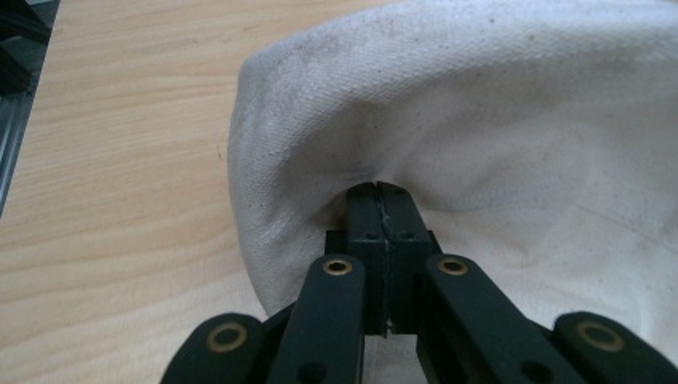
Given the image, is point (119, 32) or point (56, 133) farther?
point (119, 32)

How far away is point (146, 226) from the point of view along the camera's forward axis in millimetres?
158

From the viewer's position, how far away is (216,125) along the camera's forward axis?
185 mm

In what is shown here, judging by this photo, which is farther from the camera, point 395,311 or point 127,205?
point 127,205

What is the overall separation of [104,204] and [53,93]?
3.67 inches

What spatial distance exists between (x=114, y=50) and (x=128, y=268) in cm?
15.1

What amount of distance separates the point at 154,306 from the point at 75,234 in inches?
2.19

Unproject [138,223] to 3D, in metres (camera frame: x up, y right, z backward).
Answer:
(-0.015, -0.092, -0.159)

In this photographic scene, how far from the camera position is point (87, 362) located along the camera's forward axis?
5.18 inches

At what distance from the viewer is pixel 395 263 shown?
8.1 centimetres

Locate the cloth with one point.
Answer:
(482, 120)

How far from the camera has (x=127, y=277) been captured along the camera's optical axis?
0.15 metres

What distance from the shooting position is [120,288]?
0.475 feet

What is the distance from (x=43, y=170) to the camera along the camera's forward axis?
0.579ft

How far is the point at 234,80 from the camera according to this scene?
0.657 ft

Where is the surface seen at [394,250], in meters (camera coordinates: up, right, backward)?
(-0.014, 0.013, -0.080)

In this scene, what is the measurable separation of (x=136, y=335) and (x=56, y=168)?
0.337ft

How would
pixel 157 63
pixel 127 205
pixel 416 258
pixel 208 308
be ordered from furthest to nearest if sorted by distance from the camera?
pixel 157 63
pixel 127 205
pixel 208 308
pixel 416 258
